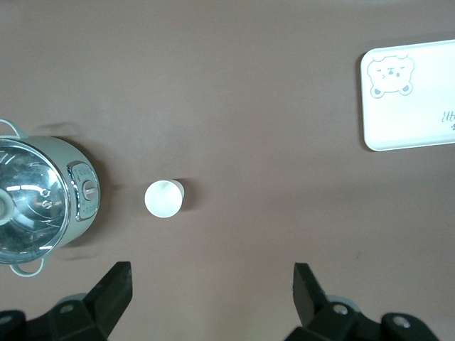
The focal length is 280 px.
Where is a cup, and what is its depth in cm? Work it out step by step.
Position in the image: (165, 195)
Edge pixels: (144, 198), (182, 198)
Apparent span = 182 - 144 = 38 px
Real span ~ 7.6 cm
Depth = focal length * real span / apparent span = 280 * 7.6 / 38 = 56.0 cm
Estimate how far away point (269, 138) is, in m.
0.623
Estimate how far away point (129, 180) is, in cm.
63.8
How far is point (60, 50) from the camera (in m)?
0.605
